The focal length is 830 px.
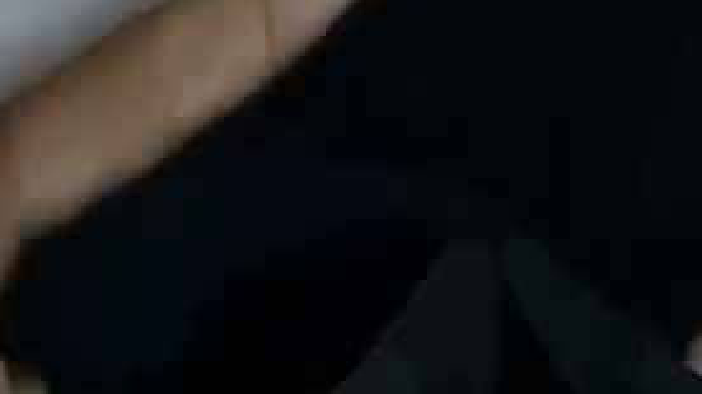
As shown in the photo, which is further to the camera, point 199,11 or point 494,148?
point 199,11

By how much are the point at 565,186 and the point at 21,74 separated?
0.773 ft

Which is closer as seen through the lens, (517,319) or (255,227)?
(517,319)

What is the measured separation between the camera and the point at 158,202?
0.33 m

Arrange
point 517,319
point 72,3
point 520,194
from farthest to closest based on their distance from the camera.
point 72,3 → point 520,194 → point 517,319

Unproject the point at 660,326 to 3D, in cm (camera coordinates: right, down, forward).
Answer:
(10.3, 4.3, 27.0)

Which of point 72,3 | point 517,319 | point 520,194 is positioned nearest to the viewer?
point 517,319

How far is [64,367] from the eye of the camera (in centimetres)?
30.6

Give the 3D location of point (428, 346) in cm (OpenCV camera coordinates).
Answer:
(0.7, 1.3, 7.3)

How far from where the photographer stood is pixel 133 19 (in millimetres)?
382

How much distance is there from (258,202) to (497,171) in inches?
3.61

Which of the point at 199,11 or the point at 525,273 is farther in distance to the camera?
the point at 199,11

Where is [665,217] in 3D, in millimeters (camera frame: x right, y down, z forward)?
(113, 7, 288)

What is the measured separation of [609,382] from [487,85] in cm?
27.3

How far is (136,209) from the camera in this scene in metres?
0.33

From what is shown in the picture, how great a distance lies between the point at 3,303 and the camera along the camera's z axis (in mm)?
330

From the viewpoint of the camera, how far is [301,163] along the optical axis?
12.93 inches

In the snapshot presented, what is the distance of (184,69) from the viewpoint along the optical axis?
373 mm

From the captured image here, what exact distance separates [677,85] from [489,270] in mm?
252

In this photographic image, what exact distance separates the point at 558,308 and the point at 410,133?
24.7cm

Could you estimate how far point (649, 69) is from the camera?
317 millimetres

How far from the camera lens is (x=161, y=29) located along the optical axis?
1.273 ft

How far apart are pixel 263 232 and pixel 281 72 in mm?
82
